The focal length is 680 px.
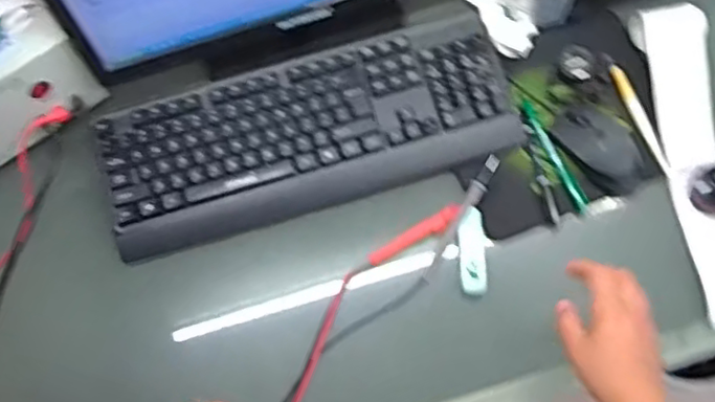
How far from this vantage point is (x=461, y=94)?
73.3 cm

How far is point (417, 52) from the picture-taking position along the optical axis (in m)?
0.74

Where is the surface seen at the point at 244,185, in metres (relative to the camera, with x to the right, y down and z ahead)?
(-0.117, -0.016, 0.711)

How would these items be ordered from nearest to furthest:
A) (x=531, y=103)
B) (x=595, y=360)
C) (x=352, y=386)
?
(x=595, y=360) → (x=352, y=386) → (x=531, y=103)

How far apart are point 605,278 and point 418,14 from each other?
38.2 cm

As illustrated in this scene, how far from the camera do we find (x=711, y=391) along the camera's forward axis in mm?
1357

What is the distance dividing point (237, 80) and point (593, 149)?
1.249 feet

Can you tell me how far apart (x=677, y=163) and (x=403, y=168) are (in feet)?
0.95

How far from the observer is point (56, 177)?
0.73 meters

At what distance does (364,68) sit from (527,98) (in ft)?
0.60

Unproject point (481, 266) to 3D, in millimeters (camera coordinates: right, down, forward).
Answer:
(123, 65, 681)

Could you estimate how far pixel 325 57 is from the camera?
0.75 m

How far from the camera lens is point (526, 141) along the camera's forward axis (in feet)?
2.40

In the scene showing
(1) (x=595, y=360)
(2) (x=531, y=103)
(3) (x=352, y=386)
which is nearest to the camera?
(1) (x=595, y=360)

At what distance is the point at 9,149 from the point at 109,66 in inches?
5.70

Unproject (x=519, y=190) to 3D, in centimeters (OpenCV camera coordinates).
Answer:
(17.2, -1.2, 72.3)

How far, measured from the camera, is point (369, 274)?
695 millimetres

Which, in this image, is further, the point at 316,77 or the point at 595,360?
the point at 316,77

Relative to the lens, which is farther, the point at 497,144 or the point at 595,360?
the point at 497,144

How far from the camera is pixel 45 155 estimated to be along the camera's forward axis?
74.4cm

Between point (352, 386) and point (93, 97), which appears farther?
point (93, 97)

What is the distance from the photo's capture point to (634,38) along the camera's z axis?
0.76 metres

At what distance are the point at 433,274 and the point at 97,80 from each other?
41.1 cm
